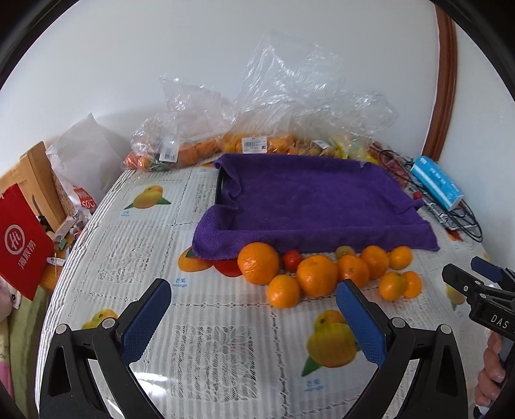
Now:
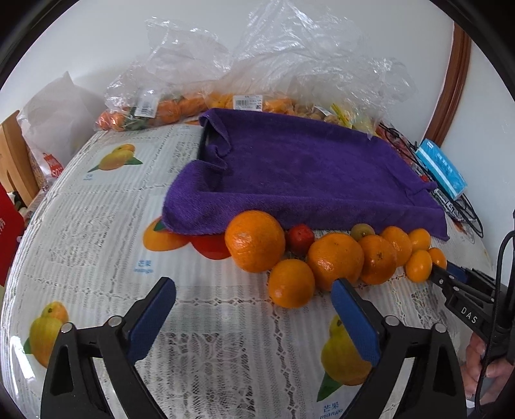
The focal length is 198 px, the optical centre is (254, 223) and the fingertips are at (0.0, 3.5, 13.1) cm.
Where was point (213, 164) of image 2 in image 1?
[228, 206]
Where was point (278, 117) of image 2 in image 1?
[279, 157]
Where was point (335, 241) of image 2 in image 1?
[314, 261]
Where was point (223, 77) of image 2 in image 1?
[231, 125]
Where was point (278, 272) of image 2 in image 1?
[273, 284]
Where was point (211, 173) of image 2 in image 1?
[227, 213]
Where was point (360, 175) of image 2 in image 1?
[352, 201]
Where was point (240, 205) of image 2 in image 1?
[247, 238]
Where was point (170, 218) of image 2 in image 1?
[198, 248]
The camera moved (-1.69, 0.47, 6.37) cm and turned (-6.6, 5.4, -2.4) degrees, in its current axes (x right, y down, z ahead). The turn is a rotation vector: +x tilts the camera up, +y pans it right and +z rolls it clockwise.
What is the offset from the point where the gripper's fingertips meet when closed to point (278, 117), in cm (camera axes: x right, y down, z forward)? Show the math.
Same point in image 1: (279, 157)
Lens distortion: too large to triangulate
Estimated depth ≈ 28.2 cm
Right of the camera ≈ 3.8 cm
Down from the camera ≈ -16.9 cm
From the fingertips = (right, down, depth) − fingertips = (3.8, -16.9, 28.2) − (0.0, 3.5, 13.1) = (3.8, -20.4, 15.1) cm
Between the fingers? no
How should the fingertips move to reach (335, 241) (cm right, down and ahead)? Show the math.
Same point in image 1: (314, 261)
Lens distortion: small
Corrected for the turn = (314, 261) rotated by (6.6, -5.4, 2.4) degrees = (292, 239)
Parallax in x = 292 − 335 = -43 px
Pixels from centre = 292 − 254 = 38 px
Depth = (focal length × move right − pixels from centre × move ahead) ÷ parallax = (198 × (-1.69) − 38 × 6.37) ÷ (-43) = (-334.62 − 242.06) ÷ (-43) = -576.68 ÷ (-43) = 13.4 cm
Right of the camera ≈ 5.8 cm
Down from the camera ≈ 1.3 cm
From the fingertips = (right, down, depth) − fingertips = (5.8, 1.3, 13.4) − (0.0, 3.5, 13.1) = (5.8, -2.2, 0.3) cm
Between the fingers? no
